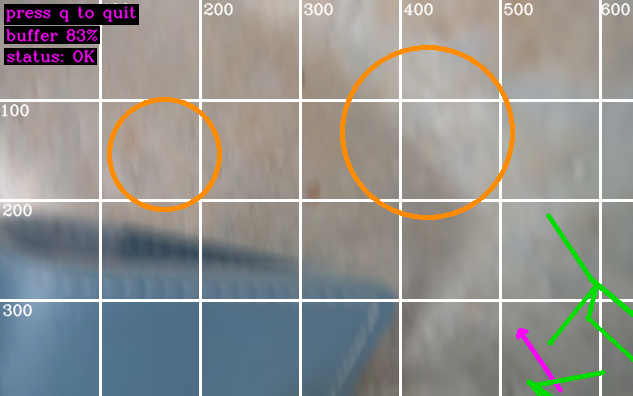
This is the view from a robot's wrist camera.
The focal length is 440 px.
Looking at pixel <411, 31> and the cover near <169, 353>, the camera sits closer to the cover near <169, 353>.
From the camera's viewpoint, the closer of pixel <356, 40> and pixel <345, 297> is pixel <345, 297>.
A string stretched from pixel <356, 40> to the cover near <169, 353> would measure 7.2 cm.
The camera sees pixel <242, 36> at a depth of 11.7 cm.
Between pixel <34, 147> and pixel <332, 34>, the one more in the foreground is pixel <332, 34>.
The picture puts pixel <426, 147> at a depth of 9.9 cm.
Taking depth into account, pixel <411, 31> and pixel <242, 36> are 4.1 cm apart.
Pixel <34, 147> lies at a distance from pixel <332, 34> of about 13.8 cm.
